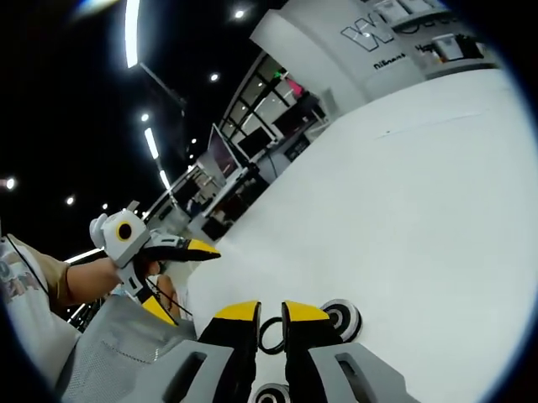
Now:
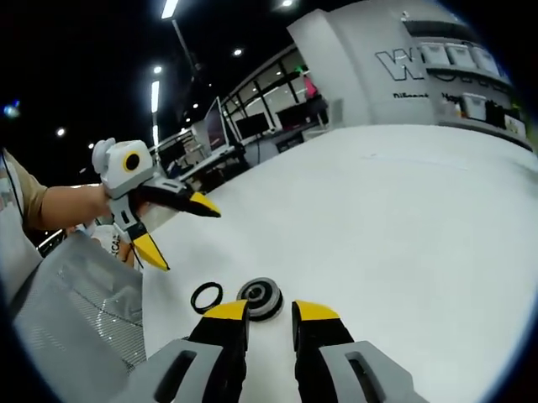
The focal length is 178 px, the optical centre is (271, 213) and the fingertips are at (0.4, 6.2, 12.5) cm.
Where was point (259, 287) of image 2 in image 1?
[334, 312]
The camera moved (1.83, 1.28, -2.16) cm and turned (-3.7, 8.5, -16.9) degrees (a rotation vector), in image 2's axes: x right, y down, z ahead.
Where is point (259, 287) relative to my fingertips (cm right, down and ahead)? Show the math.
In image 1: (334, 312)
Lens distortion: too large to triangulate
Depth by eye ≈ 15.4 cm
Right of the camera ≈ -1.1 cm
Down from the camera ≈ 6.8 cm
Offset = (right, down, depth) - fingertips = (-1.1, 6.8, 15.4) - (0.4, 6.2, 12.5) = (-1.5, 0.6, 2.9) cm
Would closing now pinch that exact spot? no
